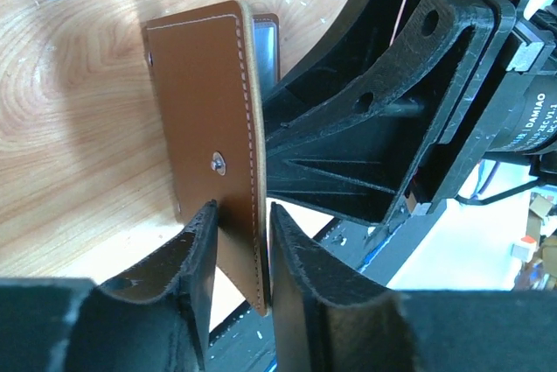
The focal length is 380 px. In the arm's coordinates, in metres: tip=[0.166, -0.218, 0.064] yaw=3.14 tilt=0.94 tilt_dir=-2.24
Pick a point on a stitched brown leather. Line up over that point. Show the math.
Stitched brown leather: at (200, 39)
Where the gripper would land: (184, 186)
Offset right in the picture ≈ -0.018 m, after correcting for the viewing angle (in raw pixels, the point is right of the landing spot)
Offset up in the picture ≈ 0.062 m
Picture right, in the arm's axes = (cos(yaw), sin(yaw)) = (cos(3.14), sin(3.14)) = (-1.000, 0.002)
Picture up, in the arm's axes = (-sin(yaw), cos(yaw)) = (-0.002, -1.000)
Move = offset right × picture right + offset up × picture up = -0.018 × (-1.000, 0.002) + 0.062 × (-0.002, -1.000) = (0.018, -0.062) m
Goal = tip + move = (0.166, -0.218) + (0.018, -0.062) = (0.184, -0.280) m
Distance to move = √(0.018² + (-0.062)²) = 0.065 m
Already lined up (within 0.02 m)? 0.065 ≥ 0.02, so no
